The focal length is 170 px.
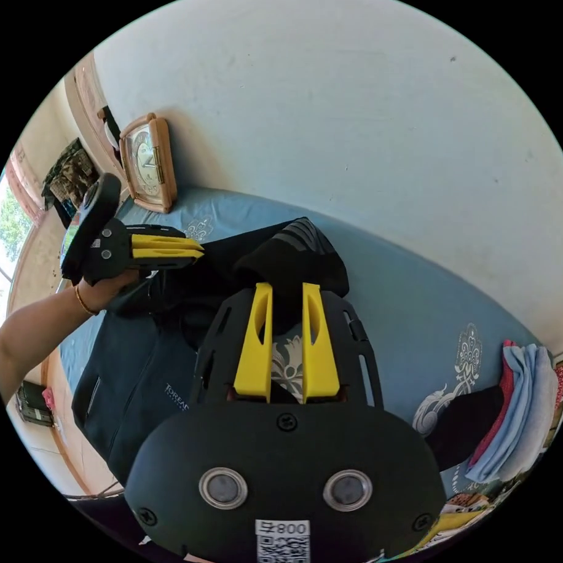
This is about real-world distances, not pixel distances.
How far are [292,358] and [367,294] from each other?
16.3 cm

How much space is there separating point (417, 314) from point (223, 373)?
0.327 m

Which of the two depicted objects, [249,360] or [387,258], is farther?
[387,258]

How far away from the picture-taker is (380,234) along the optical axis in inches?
12.72

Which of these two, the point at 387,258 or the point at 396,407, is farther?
the point at 387,258

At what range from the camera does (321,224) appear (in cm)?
34.5

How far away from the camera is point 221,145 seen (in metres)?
0.311

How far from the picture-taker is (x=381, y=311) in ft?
0.841

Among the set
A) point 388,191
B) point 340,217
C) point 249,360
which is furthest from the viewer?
point 340,217

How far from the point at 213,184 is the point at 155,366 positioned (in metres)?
0.473

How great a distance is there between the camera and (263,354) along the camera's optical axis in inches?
2.77

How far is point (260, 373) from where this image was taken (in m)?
0.063

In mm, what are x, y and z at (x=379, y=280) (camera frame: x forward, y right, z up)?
(280, 175, 3)

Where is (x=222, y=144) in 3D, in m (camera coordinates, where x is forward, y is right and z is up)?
(0.307, -0.135, 0.308)

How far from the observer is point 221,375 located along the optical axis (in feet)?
0.203

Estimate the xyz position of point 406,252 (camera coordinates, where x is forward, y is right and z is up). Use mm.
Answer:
(305, 264, 65)

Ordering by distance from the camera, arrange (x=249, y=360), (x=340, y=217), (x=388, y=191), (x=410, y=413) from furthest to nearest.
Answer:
(x=340, y=217)
(x=388, y=191)
(x=410, y=413)
(x=249, y=360)

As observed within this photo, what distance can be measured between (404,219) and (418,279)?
0.123 m

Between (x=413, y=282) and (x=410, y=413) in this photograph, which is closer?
(x=410, y=413)

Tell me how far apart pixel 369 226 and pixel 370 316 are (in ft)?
0.626

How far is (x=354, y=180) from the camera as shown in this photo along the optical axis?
264 millimetres

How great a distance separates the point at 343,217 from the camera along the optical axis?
34.2 cm

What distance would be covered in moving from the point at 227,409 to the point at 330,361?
0.045m
